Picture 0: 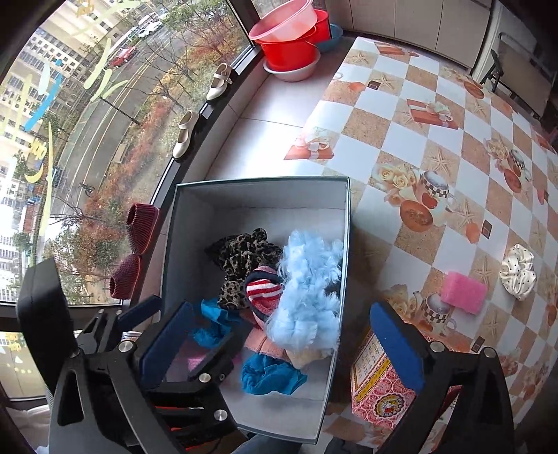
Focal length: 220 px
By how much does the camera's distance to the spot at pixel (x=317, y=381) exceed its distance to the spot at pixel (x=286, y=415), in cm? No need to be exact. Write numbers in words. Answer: four centimetres
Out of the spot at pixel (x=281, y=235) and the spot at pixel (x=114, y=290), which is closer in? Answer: the spot at pixel (x=281, y=235)
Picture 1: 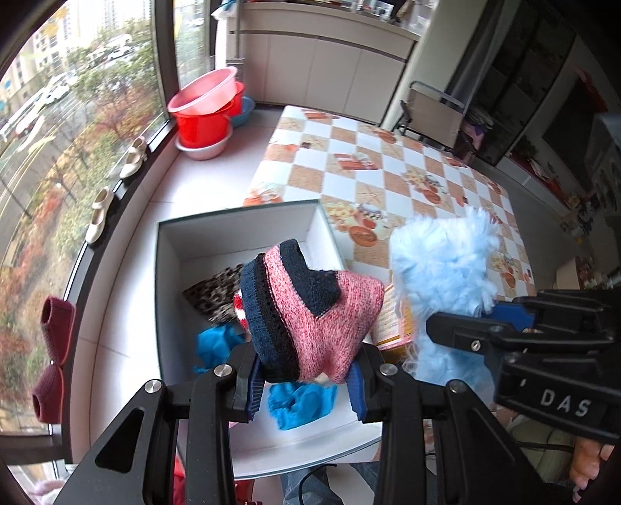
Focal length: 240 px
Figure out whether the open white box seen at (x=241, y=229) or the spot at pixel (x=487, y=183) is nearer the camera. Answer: the open white box seen at (x=241, y=229)
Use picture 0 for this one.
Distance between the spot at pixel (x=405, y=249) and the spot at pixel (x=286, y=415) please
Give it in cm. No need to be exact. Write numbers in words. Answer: twenty-seven centimetres
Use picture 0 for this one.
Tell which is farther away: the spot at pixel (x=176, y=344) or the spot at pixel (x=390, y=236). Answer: the spot at pixel (x=390, y=236)
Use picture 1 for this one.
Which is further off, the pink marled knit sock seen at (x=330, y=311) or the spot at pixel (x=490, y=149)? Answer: the spot at pixel (x=490, y=149)
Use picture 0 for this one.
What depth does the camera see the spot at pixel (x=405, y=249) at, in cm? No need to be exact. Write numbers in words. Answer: twenty-five centimetres
